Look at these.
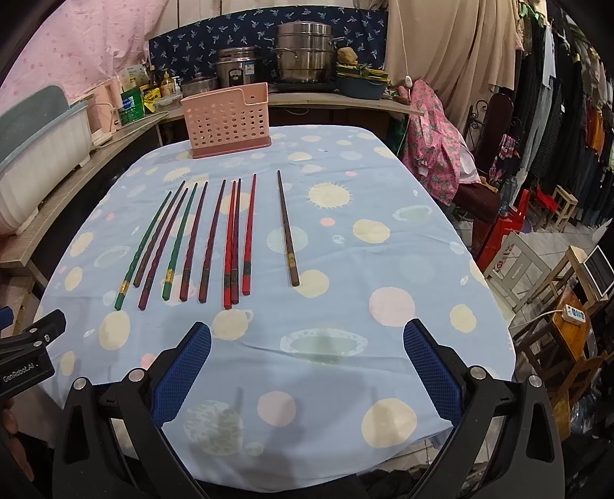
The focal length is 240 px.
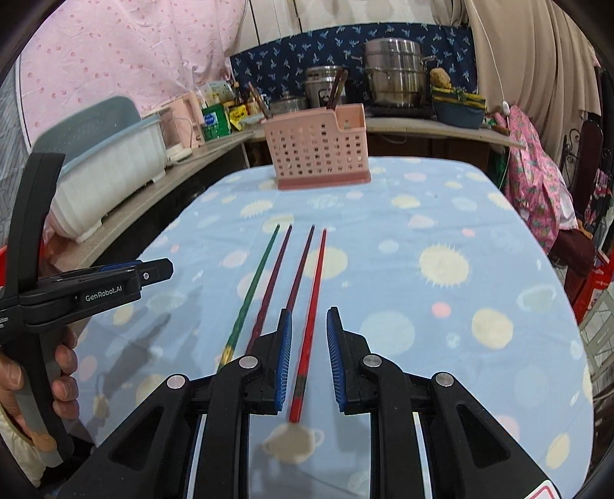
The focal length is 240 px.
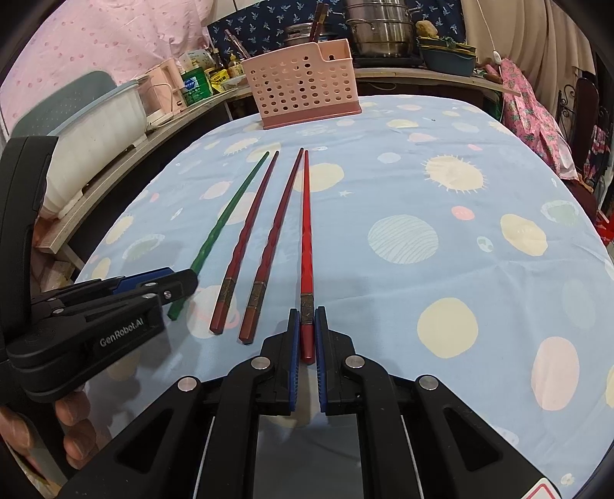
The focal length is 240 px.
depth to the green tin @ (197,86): 71.1 centimeters.
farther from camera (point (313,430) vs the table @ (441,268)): The table @ (441,268).
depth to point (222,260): 18.0 centimeters.
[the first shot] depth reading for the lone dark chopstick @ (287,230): 29.0 centimeters.
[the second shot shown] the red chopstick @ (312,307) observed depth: 22.8 centimeters.
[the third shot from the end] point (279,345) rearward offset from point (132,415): 15.1 centimeters.
